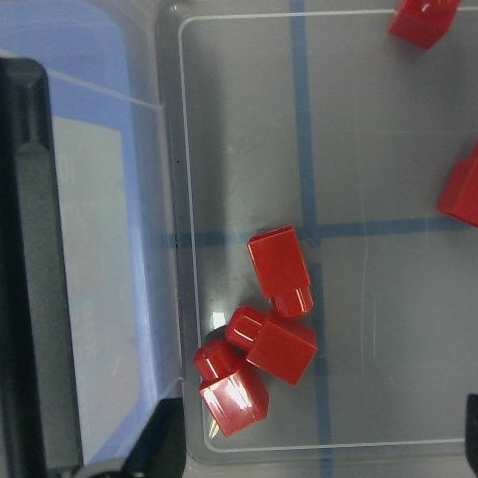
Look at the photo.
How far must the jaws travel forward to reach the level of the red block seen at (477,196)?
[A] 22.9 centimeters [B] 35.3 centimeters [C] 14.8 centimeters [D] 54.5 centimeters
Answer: [C]
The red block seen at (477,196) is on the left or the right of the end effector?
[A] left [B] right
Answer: [B]
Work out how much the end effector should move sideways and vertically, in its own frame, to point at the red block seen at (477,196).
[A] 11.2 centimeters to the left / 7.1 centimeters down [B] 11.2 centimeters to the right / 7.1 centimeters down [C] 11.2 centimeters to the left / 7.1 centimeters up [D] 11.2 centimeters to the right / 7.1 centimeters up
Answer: [D]
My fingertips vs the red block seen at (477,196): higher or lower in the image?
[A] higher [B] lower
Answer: [B]
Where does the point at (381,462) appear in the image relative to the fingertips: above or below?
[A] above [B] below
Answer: [B]
